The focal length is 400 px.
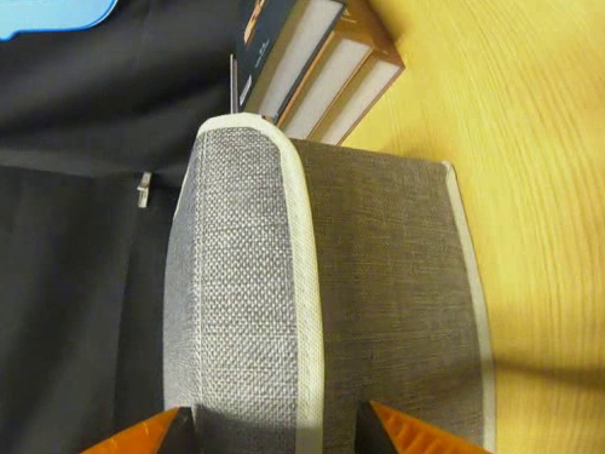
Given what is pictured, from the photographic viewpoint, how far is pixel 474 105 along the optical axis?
0.849ft

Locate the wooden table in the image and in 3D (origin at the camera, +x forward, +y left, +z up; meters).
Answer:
[580, 162], at (0.179, -0.154, 0.043)

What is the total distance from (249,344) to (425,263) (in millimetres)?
126

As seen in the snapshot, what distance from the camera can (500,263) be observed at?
0.231 meters

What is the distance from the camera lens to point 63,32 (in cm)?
64.1

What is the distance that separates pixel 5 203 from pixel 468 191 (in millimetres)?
1289

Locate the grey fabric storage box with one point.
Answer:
(326, 283)

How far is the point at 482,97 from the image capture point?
0.251 metres

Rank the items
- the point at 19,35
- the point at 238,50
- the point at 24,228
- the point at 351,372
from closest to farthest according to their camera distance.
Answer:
the point at 351,372
the point at 238,50
the point at 19,35
the point at 24,228

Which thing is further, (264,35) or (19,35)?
(19,35)

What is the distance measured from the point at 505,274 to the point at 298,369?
0.162m

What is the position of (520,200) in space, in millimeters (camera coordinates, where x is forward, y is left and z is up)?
(220, -136, 21)

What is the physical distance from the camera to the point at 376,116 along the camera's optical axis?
37.8cm

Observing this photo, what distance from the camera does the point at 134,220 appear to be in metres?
1.111

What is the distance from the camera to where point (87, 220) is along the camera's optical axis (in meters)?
1.068

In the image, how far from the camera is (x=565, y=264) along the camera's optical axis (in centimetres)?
18.5

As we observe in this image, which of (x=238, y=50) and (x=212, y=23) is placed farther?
(x=212, y=23)

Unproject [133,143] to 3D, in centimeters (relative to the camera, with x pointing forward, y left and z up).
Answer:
(101.1, 46.3, 27.3)

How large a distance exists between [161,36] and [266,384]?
81.4cm
